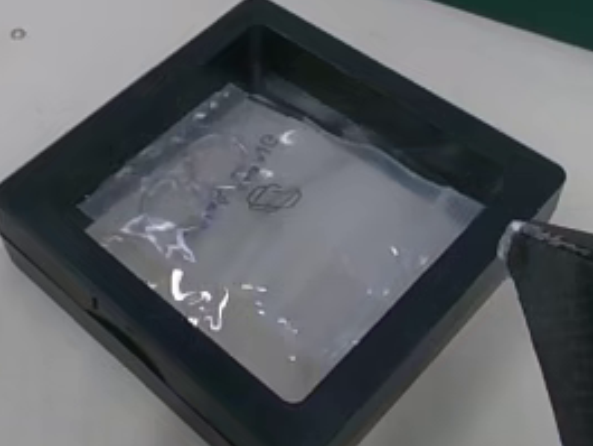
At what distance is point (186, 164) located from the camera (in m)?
0.16

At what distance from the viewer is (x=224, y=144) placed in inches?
6.50

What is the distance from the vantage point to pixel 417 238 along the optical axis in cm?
15.8

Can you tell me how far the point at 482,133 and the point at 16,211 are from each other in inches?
3.15

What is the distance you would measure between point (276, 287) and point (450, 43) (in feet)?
0.23

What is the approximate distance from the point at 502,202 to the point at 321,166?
0.03 meters

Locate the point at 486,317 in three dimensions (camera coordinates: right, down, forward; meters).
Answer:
(0.030, 0.015, 0.151)

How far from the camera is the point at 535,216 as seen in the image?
0.15 metres

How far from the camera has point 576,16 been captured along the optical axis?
0.19 meters

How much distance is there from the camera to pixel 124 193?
6.11 inches

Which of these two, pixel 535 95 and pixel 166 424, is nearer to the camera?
pixel 166 424

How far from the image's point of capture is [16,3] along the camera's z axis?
0.19 m

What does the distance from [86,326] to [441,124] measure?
2.76 inches

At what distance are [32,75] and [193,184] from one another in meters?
0.05

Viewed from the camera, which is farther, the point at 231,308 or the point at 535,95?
the point at 535,95

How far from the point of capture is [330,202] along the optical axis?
162 mm

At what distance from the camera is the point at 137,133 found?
0.16 metres

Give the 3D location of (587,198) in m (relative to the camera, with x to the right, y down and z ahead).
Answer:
(0.051, -0.004, 0.166)

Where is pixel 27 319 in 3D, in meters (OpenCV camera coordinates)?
(-0.046, 0.017, 0.147)

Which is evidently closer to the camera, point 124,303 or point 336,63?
point 124,303

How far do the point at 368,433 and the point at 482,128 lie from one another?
0.181 feet
